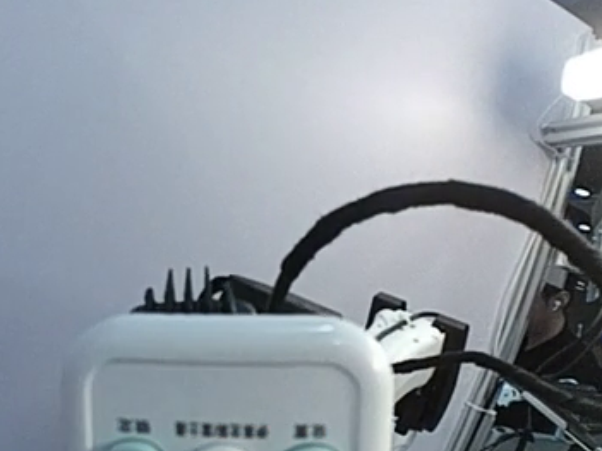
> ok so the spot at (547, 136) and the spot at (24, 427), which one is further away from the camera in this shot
the spot at (547, 136)
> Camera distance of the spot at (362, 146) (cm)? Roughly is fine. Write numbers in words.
seventy-two centimetres
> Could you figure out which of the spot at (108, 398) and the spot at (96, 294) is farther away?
the spot at (96, 294)
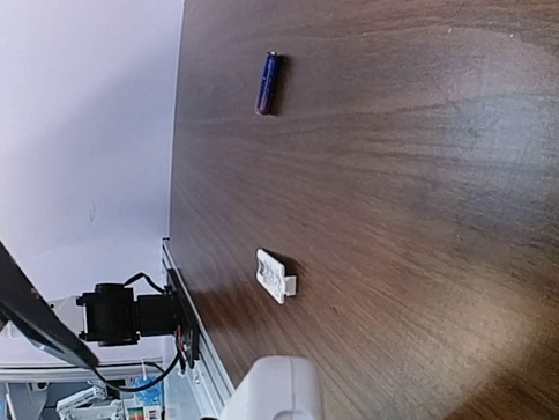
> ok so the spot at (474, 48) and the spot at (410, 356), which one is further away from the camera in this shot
the spot at (410, 356)
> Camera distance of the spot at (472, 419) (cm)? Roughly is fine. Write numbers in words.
eleven centimetres
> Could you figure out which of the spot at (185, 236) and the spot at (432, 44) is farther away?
the spot at (185, 236)
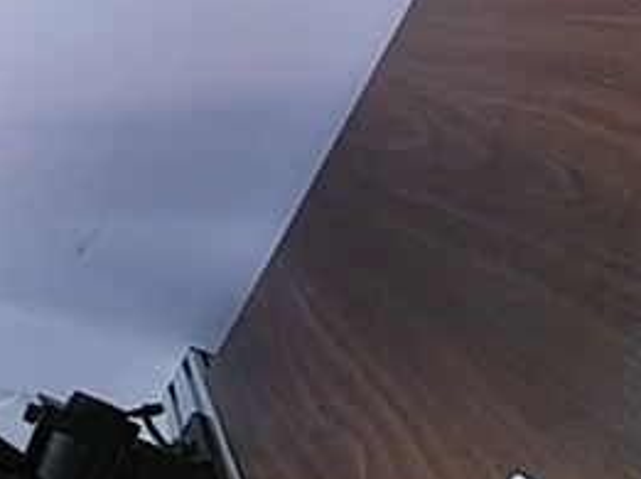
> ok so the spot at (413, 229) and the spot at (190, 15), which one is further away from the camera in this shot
the spot at (190, 15)
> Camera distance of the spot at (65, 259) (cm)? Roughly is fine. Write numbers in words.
seventy-four centimetres
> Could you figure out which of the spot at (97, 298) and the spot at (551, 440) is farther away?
the spot at (97, 298)
